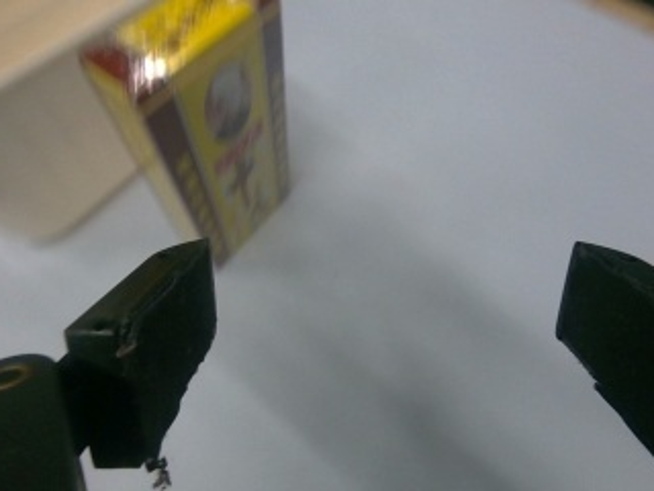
Check: the spot at x=364, y=154 nearer than 100 millimeters to camera? True or false?
Answer:
false
What's the camera depth reading for the spot at x=366, y=426? In millimeters, please. Leave out the unit.
Answer:
199
What distance is the spot at x=303, y=252 from the camera at? In millimeters, please. Leave out the unit.
Answer:
240
Report the point-to-point distance between the spot at x=325, y=179 and the spot at x=497, y=273. In millimeters, please. Leave out the unit.
Answer:
111
For this image, determine the depth of the spot at x=497, y=273. In millimeters, please. Leave out the unit.
Answer:
237
Tell me how far it is between the spot at x=303, y=252 and the spot at x=7, y=238. In millimeters, please. Leave out the unit.
Answer:
157
Please verify whether the lens is less than 400 millimeters from the spot at x=7, y=238. True or false?
Answer:
true
